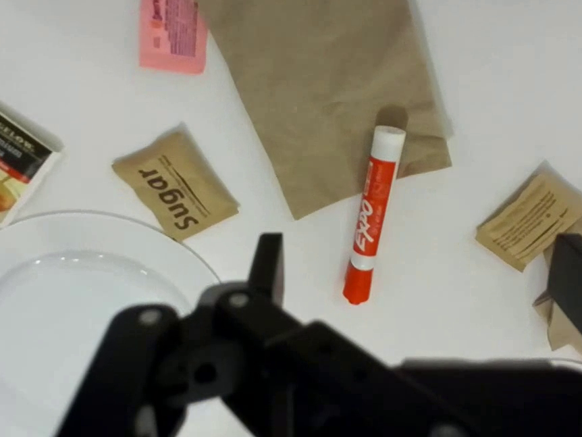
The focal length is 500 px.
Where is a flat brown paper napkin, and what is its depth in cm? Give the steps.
Location: (319, 59)
Edges: (235, 85), (419, 21)
Apparent size = √((419 − 235)² + (85 − 21)²) = 195 px
Real size ≈ 10.9 cm
Distance from the camera = focal length × real size / apparent size = 500 × 10.9 / 195 = 27.9 cm
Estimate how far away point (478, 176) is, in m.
0.321
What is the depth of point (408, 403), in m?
0.075
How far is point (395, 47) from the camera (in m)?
0.280
